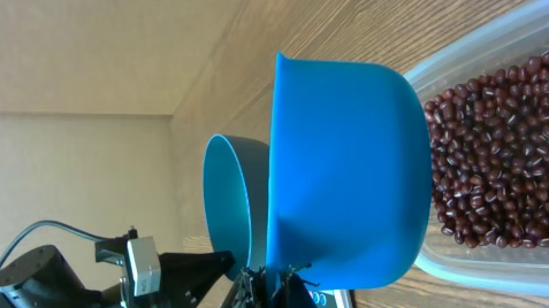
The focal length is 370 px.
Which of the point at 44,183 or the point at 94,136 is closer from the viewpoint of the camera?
the point at 44,183

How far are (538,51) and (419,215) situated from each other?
0.401ft

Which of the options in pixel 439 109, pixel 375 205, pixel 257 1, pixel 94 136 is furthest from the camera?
pixel 94 136

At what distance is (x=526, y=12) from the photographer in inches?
5.75

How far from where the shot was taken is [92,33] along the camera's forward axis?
2.063ft

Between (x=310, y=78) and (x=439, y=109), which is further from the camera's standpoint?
(x=439, y=109)

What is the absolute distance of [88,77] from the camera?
78.9 centimetres

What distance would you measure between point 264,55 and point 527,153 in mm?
409

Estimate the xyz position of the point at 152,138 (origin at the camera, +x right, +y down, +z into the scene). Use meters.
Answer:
(-0.368, -0.047, 1.131)

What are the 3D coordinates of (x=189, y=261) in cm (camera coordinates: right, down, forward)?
(-9.2, 11.7, 40.6)

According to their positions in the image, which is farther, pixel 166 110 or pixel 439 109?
pixel 166 110

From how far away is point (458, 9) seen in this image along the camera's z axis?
9.98 inches

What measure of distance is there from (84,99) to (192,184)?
329mm

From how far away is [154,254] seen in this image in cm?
35.0

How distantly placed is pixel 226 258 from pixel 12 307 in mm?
208

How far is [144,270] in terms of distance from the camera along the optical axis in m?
0.338

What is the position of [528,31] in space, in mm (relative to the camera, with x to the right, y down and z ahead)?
(107, -51, 154)

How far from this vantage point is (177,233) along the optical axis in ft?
3.749

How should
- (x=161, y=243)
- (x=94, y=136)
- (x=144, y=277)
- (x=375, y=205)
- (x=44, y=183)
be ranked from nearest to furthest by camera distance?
1. (x=375, y=205)
2. (x=144, y=277)
3. (x=44, y=183)
4. (x=94, y=136)
5. (x=161, y=243)

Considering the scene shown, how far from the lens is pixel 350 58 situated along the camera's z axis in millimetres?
363

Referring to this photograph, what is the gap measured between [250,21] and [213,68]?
0.682 feet

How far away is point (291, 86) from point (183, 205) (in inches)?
40.14

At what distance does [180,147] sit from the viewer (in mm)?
1074
